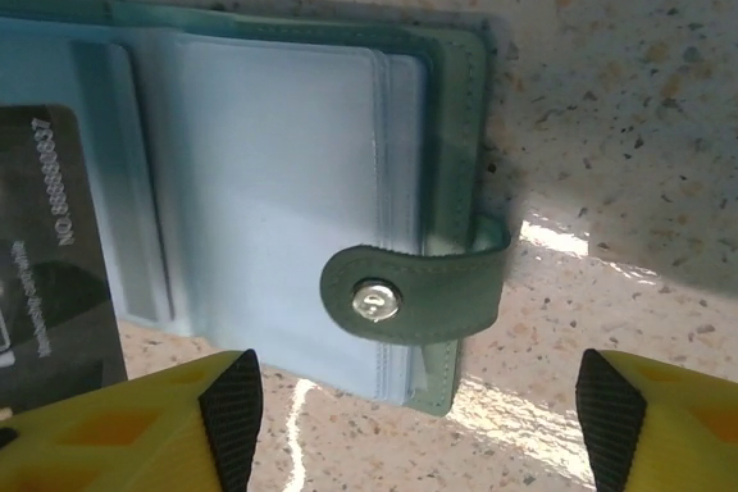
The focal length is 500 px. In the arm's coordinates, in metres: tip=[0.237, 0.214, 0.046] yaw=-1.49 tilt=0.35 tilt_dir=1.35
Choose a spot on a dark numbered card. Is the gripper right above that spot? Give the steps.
Dark numbered card: at (51, 262)
Going straight down, the gripper lands at: (433, 347)
Offset right in the picture ≈ -0.077 m
Offset up in the picture ≈ 0.015 m
Picture right, in the arm's axes = (cos(yaw), sin(yaw)) = (cos(-1.49), sin(-1.49)) = (0.081, -0.997)
Picture up, in the arm's axes = (-sin(yaw), cos(yaw)) = (0.997, 0.081)
Move = offset right × picture right + offset up × picture up = -0.077 × (0.081, -0.997) + 0.015 × (0.997, 0.081) = (0.009, 0.078) m
Target = tip + move = (0.237, 0.214) + (0.009, 0.078) = (0.246, 0.292) m
Distance to move = √(0.009² + 0.078²) = 0.079 m
Lined up (within 0.02 m)? 0.079 ≥ 0.02, so no
